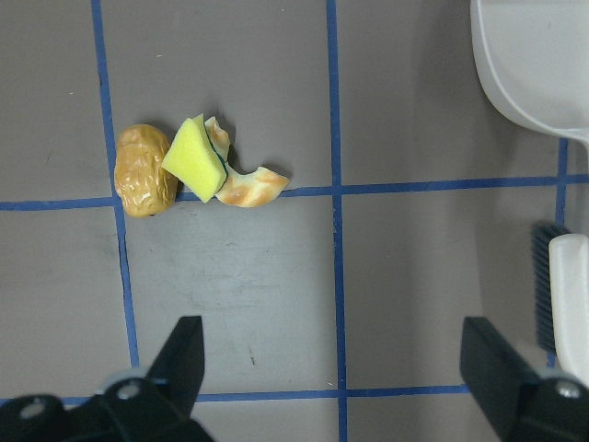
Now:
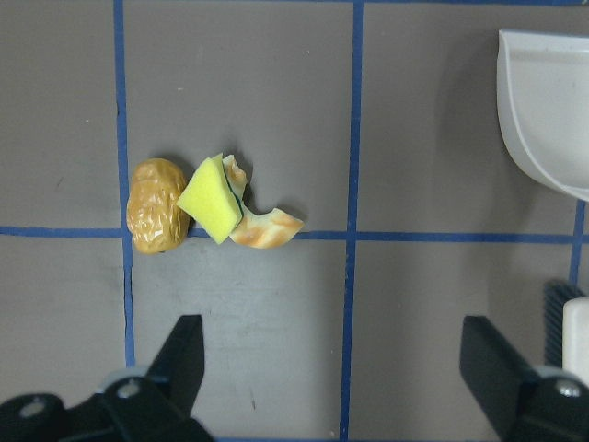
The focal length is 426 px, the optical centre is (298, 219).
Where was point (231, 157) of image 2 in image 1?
[213, 118]
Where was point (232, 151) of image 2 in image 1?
[213, 113]
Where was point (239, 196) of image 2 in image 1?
[223, 157]
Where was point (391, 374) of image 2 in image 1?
[384, 323]
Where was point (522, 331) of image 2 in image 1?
[511, 273]
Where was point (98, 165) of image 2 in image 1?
[85, 136]
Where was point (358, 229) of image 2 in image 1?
[343, 183]
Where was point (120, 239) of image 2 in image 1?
[111, 208]
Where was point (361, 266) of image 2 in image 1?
[348, 219]
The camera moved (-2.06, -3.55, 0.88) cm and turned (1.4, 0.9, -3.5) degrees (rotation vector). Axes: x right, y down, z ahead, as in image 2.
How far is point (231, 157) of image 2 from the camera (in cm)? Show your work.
Match in image 1: (213, 118)
Lens distortion: small
Corrected for the turn = (213, 118) rotated by (-1.4, -0.9, 3.5) degrees = (213, 123)
Shift in y = 123 - 157 = -34 px
Pixels from centre = 123 - 219 = -96 px
Depth = (focal length * move down - pixels from centre * move ahead) / shift = (426 * (-3.55) - (-96) * 0.88) / (-34) = (-1512.3 - (-84.48)) / (-34) = -1427.82 / (-34) = 42.0 cm
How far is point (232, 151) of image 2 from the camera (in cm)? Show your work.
Match in image 1: (213, 113)
Lens distortion: small
Corrected for the turn = (213, 113) rotated by (-1.4, -0.9, 3.5) degrees = (213, 119)
Shift in y = 119 - 151 = -32 px
Pixels from centre = 119 - 219 = -100 px
Depth = (focal length * move down - pixels from centre * move ahead) / shift = (426 * (-3.55) - (-100) * 0.88) / (-32) = (-1512.3 - (-88)) / (-32) = -1424.3 / (-32) = 44.5 cm
